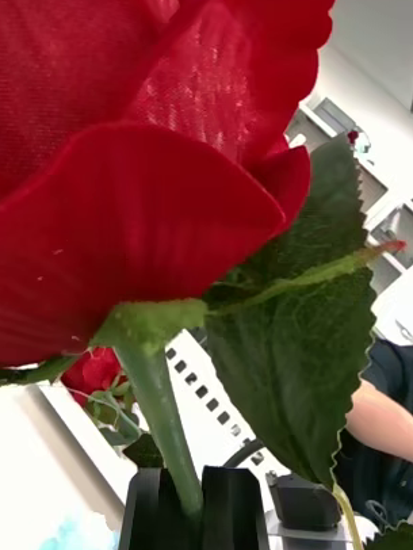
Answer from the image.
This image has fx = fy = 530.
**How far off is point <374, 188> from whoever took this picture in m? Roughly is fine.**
5.22 m.

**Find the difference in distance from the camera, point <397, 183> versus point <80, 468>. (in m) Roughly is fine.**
4.58 m.

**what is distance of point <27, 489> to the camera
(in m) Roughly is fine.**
0.53 m.

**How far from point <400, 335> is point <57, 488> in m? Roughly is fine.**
2.72 m.

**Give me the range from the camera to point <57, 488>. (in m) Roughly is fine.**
0.56 m.

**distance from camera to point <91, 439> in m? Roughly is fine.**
0.60 m.

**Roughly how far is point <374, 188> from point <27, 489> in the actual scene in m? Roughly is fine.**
5.14 m.

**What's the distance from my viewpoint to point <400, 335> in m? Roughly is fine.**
2.99 m.

